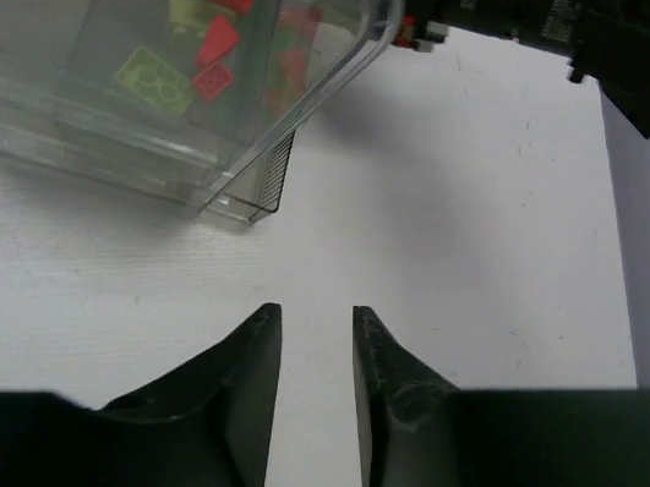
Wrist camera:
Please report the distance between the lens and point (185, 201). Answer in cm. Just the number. 40.5
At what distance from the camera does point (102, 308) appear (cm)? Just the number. 37.2
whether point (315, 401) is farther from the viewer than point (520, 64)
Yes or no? no
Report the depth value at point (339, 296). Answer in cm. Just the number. 46.5
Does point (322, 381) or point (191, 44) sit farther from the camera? point (322, 381)
